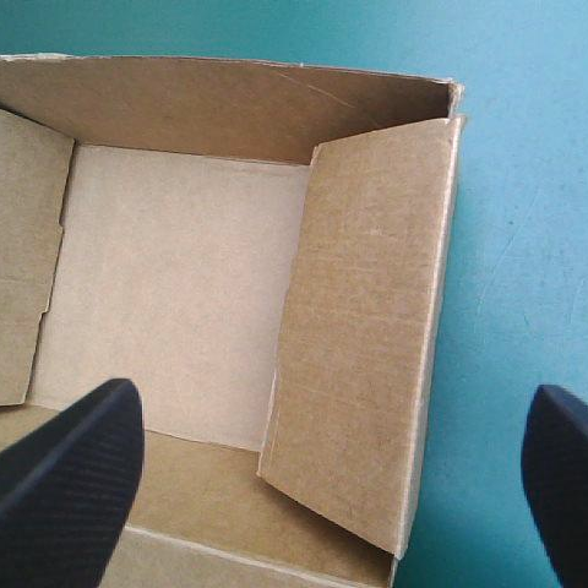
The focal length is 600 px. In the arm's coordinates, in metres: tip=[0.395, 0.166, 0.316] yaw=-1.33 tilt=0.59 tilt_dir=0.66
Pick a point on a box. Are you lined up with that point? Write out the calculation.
Box: at (212, 232)
Spot straight below the gripper: (406, 400)
Offset right in the picture ≈ -0.135 m
Offset up in the picture ≈ 0.095 m
Picture right, in the arm's axes = (cos(yaw), sin(yaw)) = (cos(-1.33), sin(-1.33)) = (0.238, -0.971)
Picture up, in the arm's axes = (-sin(yaw), cos(yaw)) = (0.971, 0.238)
Move = offset right · picture right + offset up · picture up = -0.135 · (0.238, -0.971) + 0.095 · (0.971, 0.238) = (0.060, 0.154) m
Target = tip + move = (0.395, 0.166) + (0.060, 0.154) = (0.455, 0.320) m
Distance to move = √(0.060² + 0.154²) = 0.165 m
Lined up (within 0.02 m)? 0.165 ≥ 0.02, so no
